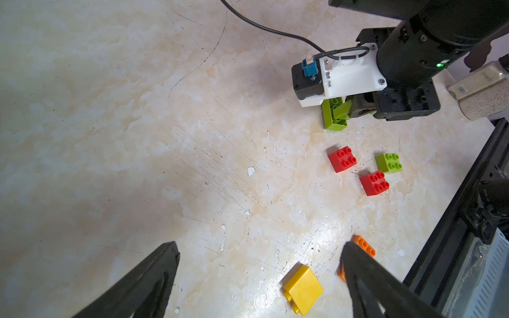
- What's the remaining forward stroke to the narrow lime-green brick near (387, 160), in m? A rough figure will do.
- 0.21 m
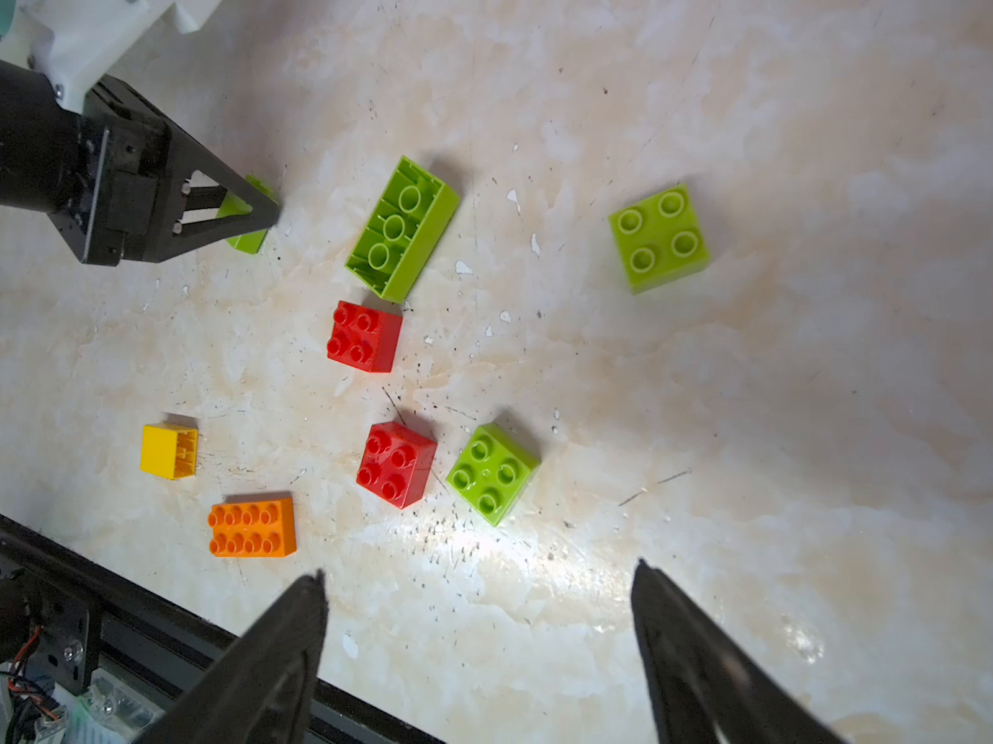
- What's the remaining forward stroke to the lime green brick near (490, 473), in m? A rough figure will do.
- 0.09 m
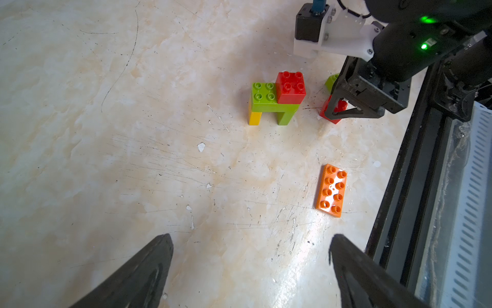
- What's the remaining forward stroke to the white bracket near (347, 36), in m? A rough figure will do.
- 0.16 m
